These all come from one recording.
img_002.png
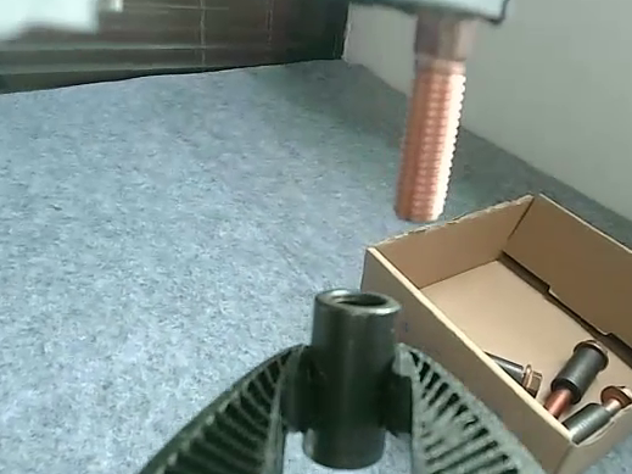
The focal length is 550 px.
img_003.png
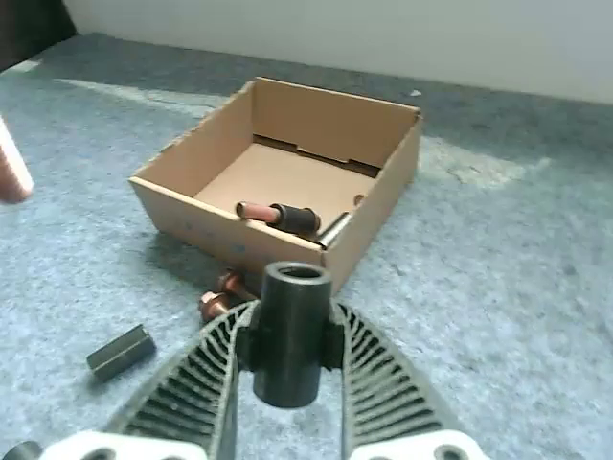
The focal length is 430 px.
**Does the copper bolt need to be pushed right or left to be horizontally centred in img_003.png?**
Right

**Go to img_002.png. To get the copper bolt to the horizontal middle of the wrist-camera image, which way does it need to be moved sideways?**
Left

